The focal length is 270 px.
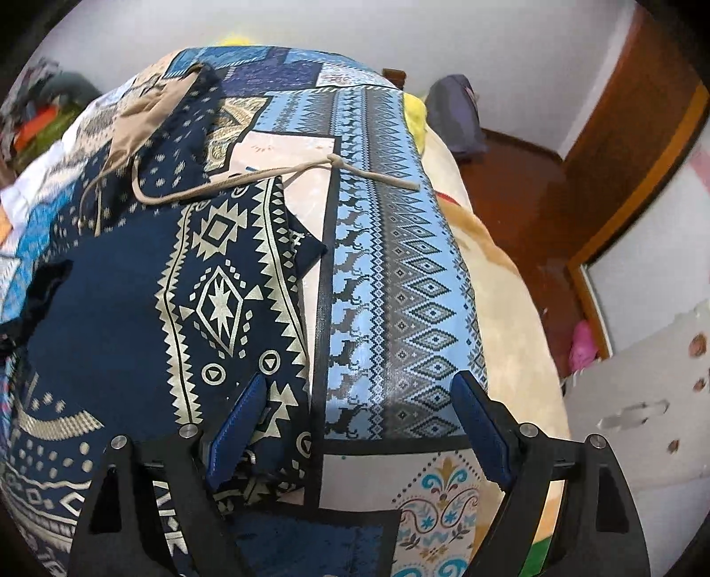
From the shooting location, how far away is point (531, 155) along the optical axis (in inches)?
55.23

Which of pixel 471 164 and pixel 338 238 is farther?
pixel 471 164

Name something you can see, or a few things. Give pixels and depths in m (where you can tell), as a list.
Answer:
- large navy garment (133, 311)
- brown floor (519, 195): 1.151 m
- blue-and-white patchwork bedcover (400, 275): 0.149 m
- wooden door (635, 147)

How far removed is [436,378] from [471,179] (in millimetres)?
1307

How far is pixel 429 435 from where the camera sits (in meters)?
0.11

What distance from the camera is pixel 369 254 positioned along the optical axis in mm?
153

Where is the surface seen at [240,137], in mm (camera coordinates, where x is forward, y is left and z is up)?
(223, 120, 166)

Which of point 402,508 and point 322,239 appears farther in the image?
point 322,239

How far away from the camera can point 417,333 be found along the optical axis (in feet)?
0.44

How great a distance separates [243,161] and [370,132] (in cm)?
14.7

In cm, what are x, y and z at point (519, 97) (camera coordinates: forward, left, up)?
(108.9, -99.4, 124.1)

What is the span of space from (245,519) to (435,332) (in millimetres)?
132

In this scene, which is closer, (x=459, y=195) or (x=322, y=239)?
(x=322, y=239)

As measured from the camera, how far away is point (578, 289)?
84.3cm

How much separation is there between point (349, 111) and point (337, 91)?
0.222 feet

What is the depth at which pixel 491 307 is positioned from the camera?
0.16 metres

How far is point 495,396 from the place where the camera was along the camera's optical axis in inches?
4.96

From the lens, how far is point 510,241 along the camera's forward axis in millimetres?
998
